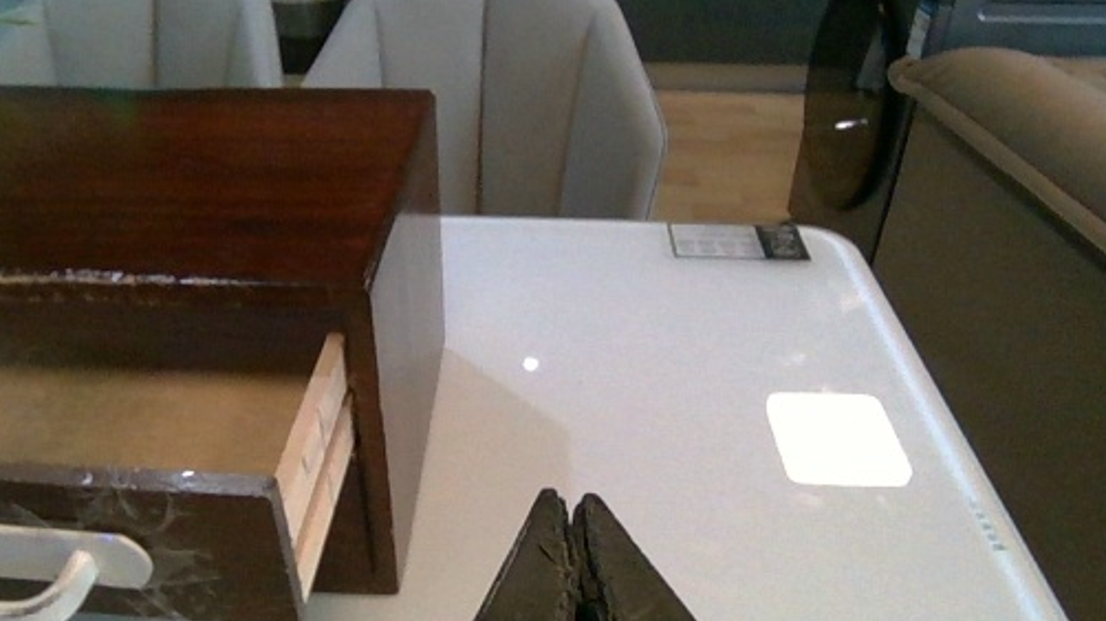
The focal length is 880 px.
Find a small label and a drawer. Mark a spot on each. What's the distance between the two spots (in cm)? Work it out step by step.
Small label: pixel (692, 238), depth ≈ 88.3 cm
Drawer: pixel (175, 430), depth ≈ 42.6 cm
Offset across the image ≈ 37.8 cm
Depth offset = 88.3 - 42.6 = 45.7 cm
Total distance = √(offset across the image² + depth offset²) = √(37.8² + 45.7²) = 59.3 cm
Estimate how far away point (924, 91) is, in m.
1.596
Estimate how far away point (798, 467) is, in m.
0.619
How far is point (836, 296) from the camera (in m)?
0.806
